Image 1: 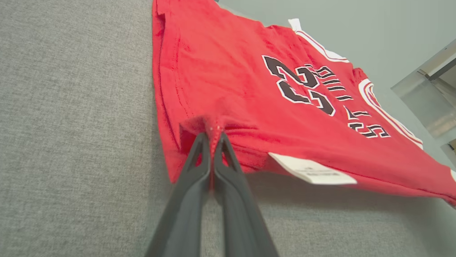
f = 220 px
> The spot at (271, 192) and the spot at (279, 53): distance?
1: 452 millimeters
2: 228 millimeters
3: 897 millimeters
2
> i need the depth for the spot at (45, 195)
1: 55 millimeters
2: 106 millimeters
2
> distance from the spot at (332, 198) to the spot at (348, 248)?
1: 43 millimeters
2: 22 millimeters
1
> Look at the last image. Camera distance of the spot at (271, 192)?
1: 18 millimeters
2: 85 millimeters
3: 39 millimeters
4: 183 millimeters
4
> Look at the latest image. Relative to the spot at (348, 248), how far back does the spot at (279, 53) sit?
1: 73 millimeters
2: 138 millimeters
2
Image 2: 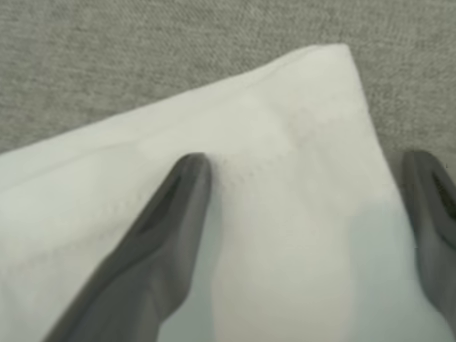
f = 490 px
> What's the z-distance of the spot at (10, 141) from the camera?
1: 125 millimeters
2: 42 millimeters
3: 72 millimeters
1
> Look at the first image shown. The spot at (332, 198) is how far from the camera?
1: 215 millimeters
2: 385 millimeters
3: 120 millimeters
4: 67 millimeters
1
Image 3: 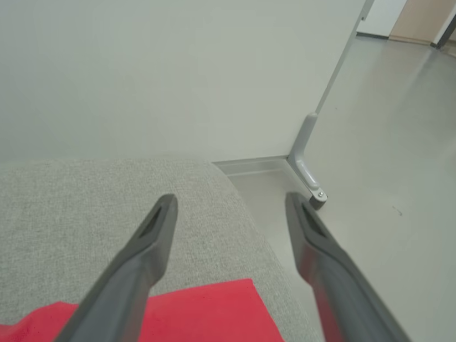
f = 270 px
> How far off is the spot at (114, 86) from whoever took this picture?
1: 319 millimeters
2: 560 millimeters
2
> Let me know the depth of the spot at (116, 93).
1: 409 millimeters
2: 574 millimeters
2
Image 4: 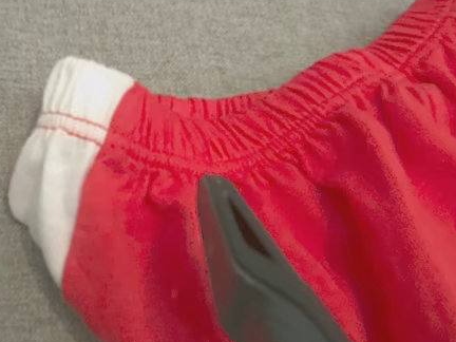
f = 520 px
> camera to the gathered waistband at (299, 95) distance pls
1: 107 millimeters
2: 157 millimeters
2
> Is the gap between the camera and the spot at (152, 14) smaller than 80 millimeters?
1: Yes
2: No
2
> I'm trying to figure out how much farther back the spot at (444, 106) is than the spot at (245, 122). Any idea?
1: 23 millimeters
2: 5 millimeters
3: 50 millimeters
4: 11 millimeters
1
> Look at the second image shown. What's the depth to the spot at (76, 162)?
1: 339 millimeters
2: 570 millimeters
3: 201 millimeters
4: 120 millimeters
4
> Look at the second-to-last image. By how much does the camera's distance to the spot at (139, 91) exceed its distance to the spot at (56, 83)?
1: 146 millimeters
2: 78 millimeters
2
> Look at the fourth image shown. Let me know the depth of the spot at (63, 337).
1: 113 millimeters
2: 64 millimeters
1
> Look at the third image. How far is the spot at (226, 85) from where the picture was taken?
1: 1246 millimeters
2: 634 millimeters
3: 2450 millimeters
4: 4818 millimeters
2
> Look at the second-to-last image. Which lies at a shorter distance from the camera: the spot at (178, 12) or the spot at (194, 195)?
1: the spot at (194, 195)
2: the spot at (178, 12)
1
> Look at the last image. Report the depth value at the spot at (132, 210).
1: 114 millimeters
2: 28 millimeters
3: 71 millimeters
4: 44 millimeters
1
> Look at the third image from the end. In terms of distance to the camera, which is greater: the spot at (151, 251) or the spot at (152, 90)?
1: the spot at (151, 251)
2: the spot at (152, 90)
2
